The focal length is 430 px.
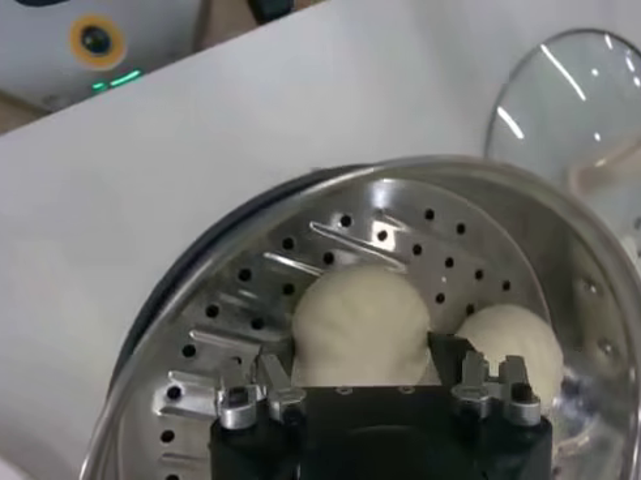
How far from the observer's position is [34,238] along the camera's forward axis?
1.091 ft

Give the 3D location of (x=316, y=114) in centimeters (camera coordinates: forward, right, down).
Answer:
(38.6, -0.3, -11.2)

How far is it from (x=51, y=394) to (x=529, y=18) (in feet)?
1.860

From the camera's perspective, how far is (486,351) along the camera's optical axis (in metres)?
0.250

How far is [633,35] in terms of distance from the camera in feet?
1.590

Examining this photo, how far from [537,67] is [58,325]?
51.5cm

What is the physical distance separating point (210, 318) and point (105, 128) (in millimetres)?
202

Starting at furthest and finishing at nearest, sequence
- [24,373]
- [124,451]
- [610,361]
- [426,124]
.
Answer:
[426,124], [24,373], [610,361], [124,451]

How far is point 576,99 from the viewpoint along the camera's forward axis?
46.8cm

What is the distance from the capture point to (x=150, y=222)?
1.164ft

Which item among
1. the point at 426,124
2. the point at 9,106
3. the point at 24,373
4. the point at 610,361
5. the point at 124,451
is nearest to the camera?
the point at 124,451

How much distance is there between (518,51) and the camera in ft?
1.451

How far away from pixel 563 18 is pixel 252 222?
45.5cm

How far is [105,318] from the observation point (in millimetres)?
350

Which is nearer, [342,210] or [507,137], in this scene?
[342,210]

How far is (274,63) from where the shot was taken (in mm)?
374

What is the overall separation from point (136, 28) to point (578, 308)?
0.830 metres

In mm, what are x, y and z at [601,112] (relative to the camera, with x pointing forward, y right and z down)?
(480, 326, -148)

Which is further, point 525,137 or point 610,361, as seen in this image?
point 525,137

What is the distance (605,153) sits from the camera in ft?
1.591

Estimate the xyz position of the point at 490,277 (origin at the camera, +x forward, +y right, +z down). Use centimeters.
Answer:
(28.1, 11.4, 2.5)

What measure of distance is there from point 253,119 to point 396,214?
17.8cm

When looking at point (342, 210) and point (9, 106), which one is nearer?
point (342, 210)
